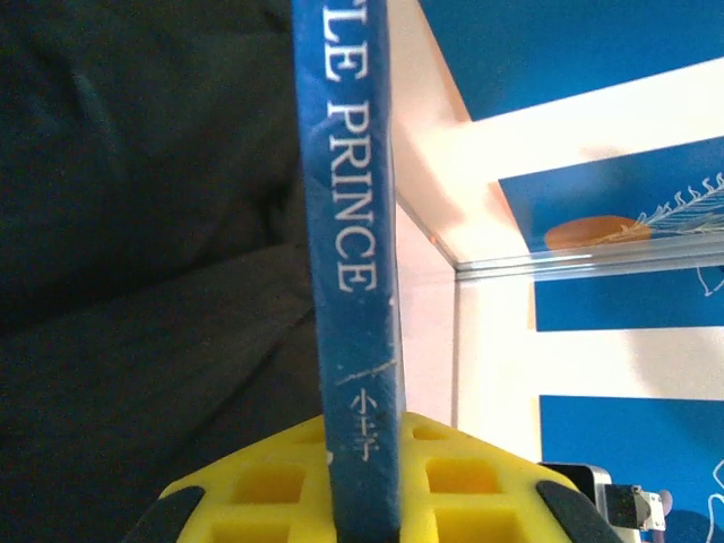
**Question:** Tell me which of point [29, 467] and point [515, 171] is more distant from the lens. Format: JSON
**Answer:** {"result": "point [515, 171]"}

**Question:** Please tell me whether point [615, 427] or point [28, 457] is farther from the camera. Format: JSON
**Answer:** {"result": "point [615, 427]"}

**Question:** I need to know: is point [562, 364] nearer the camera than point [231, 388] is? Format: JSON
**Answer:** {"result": false}

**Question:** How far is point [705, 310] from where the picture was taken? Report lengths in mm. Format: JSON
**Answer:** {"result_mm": 689}

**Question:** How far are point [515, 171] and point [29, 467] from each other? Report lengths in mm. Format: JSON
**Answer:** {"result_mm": 587}

